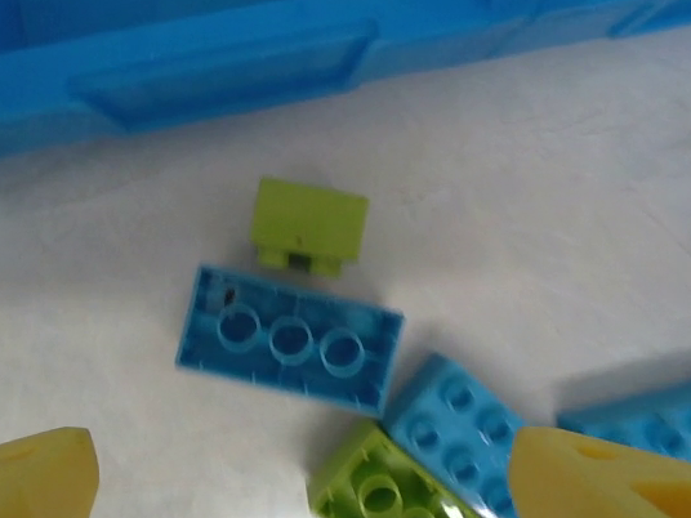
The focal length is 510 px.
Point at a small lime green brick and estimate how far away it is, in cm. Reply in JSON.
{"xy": [308, 224], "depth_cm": 14.3}
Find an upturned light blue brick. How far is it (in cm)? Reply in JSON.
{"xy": [289, 339], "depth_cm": 15.5}
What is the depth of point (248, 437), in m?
0.173
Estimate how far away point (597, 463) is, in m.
0.074
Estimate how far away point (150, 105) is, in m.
0.135
